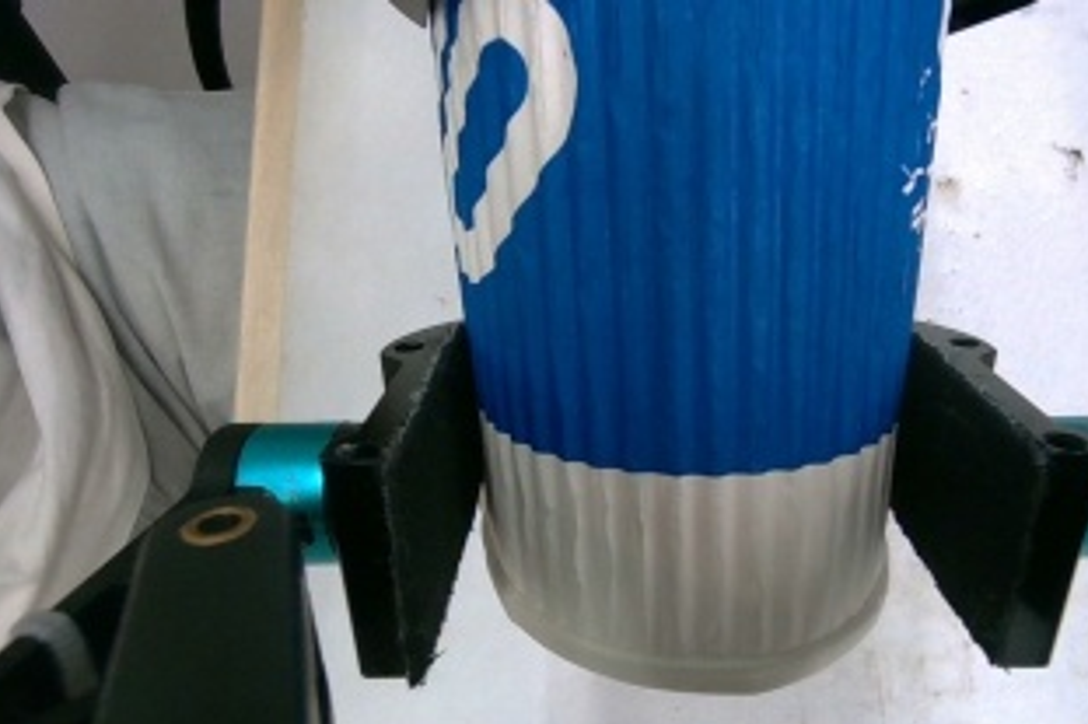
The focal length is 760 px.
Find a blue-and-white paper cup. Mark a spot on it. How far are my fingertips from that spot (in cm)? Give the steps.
Where the fingertips would meet: at (680, 462), depth: about 11.2 cm
Blue-and-white paper cup: at (687, 138), depth: about 6.9 cm
Forward = object depth - fingertip depth = 6.9 - 11.2 = -4.3 cm
Right of the fingertips: about -0.3 cm
Down from the fingertips: about -3.2 cm
Straight-line distance = sqrt(forward^2 + right^2 + down^2) = sqrt((-4.3)^2 + (-0.3)^2 + (-3.2)^2) = 5.4 cm
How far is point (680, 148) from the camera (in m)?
0.07
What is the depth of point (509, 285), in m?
0.08
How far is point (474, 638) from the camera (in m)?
0.20
